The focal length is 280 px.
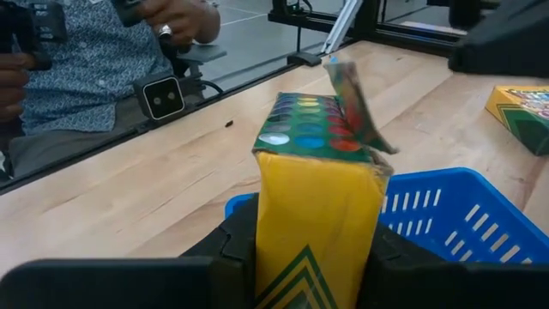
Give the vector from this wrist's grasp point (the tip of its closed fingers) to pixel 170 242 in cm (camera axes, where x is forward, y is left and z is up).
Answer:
(9.8, 8.7, -4.6)

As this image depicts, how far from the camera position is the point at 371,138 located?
2.58 inches

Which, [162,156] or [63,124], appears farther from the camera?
[63,124]

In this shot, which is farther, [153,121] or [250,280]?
[153,121]

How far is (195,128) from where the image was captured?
333mm

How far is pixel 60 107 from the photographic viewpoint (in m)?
0.636

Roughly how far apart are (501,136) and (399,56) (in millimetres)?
247

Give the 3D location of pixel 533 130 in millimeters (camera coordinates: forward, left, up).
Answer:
(265, -252, 25)

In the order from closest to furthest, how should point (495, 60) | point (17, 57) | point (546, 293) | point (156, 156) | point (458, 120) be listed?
point (546, 293)
point (495, 60)
point (156, 156)
point (458, 120)
point (17, 57)

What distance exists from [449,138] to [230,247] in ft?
0.988

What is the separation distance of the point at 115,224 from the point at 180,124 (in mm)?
152

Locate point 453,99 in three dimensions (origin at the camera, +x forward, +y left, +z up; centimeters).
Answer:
(35.5, -23.4, 7.3)

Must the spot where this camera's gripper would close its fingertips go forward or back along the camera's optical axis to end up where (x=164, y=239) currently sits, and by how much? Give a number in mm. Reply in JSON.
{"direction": "forward", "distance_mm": 100}

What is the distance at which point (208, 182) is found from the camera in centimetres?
25.7

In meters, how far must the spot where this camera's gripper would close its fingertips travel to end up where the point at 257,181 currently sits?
0.147

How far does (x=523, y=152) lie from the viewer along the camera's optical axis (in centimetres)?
26.6

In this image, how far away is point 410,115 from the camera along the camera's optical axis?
1.080 feet

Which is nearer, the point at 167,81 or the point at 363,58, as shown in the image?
the point at 167,81

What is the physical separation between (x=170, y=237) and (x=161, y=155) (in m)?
0.110

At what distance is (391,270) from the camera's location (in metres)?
0.056

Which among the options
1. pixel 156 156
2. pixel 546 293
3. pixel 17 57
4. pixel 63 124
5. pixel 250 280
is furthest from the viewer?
pixel 63 124

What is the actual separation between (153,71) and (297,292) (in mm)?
802

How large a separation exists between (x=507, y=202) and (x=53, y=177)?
1.201 ft

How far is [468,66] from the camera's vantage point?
11.2 cm

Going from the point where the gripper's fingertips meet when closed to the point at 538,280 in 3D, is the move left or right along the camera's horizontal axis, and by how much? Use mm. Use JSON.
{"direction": "right", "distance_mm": 22}

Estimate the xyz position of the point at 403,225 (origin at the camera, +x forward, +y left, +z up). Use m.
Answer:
(0.180, -0.086, -0.045)

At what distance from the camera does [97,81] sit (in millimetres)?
648
